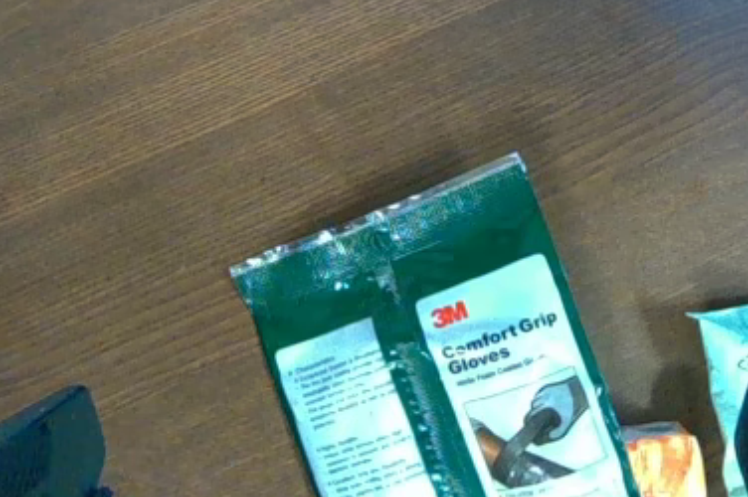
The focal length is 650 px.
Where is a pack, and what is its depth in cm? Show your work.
Pixel: (450, 414)
Endpoints: (303, 453), (587, 347)
Apparent span = √((587 - 303)² + (453 - 347)²) = 303 px
Physical span ≈ 13.1 cm
Distance from the camera = focal length × physical span / apparent span = 650 × 13.1 / 303 = 28.1 cm
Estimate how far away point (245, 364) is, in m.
0.30
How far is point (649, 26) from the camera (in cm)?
32.4
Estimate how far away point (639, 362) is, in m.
0.30
